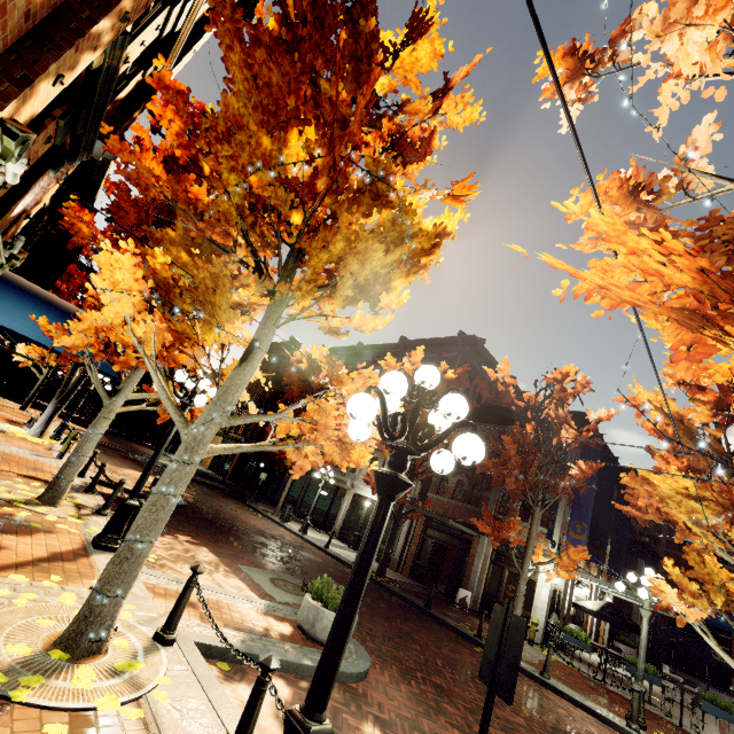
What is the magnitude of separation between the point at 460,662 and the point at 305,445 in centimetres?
756

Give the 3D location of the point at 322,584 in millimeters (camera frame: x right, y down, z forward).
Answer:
(-801, 3942, 6656)

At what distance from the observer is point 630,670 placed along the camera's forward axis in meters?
11.9

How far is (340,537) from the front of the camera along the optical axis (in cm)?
2259

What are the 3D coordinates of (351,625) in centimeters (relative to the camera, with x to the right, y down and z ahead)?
(-12, 195, 276)

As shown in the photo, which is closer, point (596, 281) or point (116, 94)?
point (596, 281)

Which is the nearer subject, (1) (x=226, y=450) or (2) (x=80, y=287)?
(1) (x=226, y=450)

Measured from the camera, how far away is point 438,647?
9438mm

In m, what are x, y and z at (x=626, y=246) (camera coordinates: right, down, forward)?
(1.13, -0.53, 1.60)

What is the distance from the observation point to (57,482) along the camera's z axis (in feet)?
25.4

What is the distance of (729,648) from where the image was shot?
21656mm

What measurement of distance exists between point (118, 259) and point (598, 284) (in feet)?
14.7

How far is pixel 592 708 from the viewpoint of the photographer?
9008 mm

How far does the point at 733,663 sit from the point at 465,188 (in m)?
12.7

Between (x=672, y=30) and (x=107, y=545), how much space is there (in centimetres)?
932

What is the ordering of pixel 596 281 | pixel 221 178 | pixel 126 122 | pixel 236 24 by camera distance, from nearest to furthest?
pixel 596 281, pixel 236 24, pixel 221 178, pixel 126 122

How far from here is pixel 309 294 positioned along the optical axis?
201 inches

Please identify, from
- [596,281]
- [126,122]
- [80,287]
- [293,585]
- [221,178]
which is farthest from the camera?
[80,287]

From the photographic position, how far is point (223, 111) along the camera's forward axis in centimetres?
463

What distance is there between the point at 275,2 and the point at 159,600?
915cm

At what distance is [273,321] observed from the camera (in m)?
5.23

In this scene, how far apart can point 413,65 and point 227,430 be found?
115 ft

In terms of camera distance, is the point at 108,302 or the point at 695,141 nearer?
the point at 695,141
